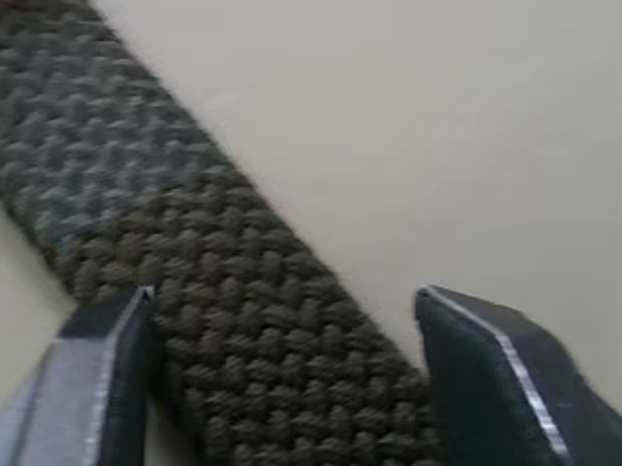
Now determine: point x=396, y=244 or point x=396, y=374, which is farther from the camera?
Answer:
Point x=396, y=244 is further.
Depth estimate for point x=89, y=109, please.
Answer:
Maybe 11.1 centimetres.
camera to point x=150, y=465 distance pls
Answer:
9.1 centimetres from the camera.
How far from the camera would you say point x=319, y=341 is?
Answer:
About 9.8 centimetres from the camera.
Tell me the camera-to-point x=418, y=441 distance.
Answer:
Approximately 9.4 centimetres.
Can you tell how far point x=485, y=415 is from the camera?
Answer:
Close to 8.0 centimetres.
